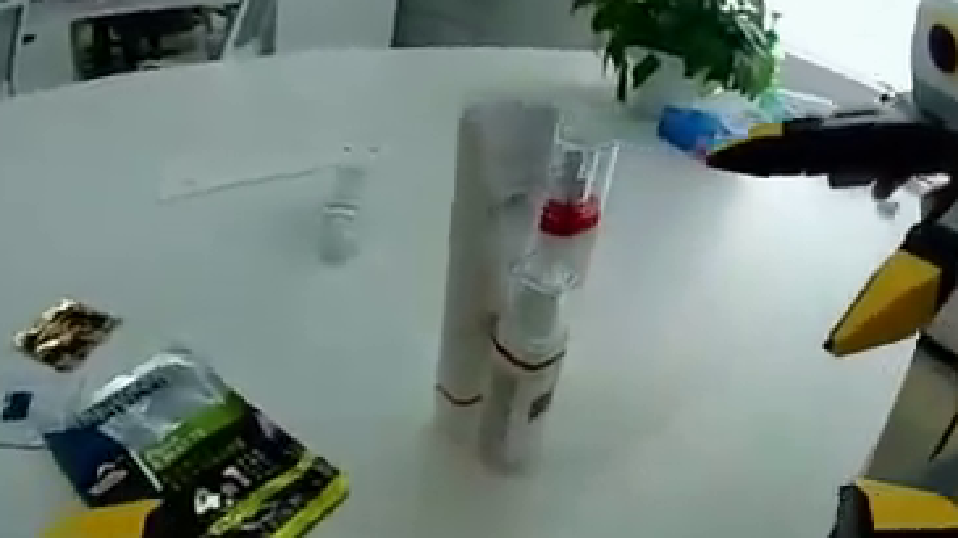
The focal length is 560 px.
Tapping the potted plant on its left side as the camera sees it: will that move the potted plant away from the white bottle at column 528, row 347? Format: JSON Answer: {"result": "yes"}
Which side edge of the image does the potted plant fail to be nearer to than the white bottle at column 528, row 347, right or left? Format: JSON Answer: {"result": "left"}
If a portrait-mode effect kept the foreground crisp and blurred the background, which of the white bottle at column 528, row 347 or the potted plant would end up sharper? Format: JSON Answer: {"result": "the white bottle"}
